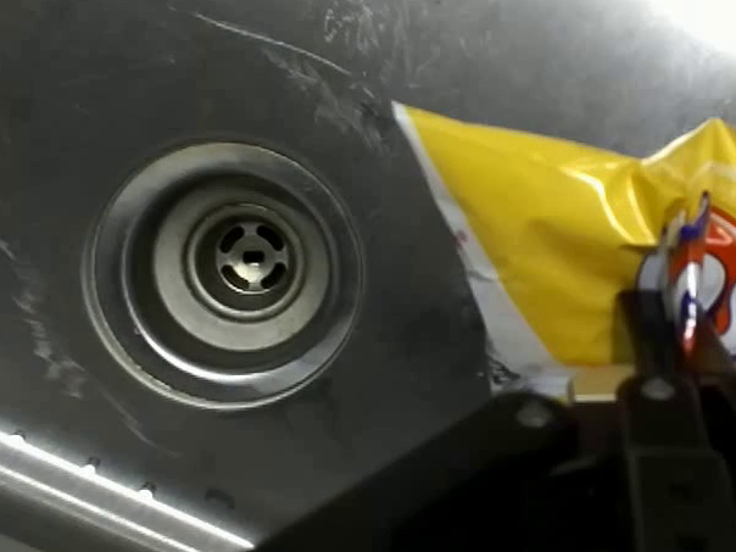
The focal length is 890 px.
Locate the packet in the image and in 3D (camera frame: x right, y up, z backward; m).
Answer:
[586, 240], at (0.039, 0.006, -0.157)

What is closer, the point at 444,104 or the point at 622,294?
the point at 622,294

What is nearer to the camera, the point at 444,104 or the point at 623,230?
the point at 623,230

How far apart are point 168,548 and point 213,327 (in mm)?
95

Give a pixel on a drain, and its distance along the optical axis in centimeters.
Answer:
[244, 266], 39.8 centimeters

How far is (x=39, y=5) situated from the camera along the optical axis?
14.69 inches

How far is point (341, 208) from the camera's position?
0.380 metres

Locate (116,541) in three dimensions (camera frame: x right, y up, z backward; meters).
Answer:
(-0.102, -0.110, -0.389)

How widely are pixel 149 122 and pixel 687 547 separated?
0.329 meters

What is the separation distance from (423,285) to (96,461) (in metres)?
0.157

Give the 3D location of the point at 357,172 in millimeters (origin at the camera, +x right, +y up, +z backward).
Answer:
(-4, 43, -376)

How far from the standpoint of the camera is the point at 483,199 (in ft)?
0.533

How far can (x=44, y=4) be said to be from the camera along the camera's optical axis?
0.373 m

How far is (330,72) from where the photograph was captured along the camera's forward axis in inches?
14.54

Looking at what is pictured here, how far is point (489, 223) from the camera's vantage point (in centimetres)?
16.3

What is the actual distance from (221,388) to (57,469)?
0.073 meters

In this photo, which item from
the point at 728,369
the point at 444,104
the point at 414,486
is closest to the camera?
the point at 414,486

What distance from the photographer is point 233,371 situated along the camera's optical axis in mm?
399

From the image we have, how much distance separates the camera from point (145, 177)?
0.384 meters
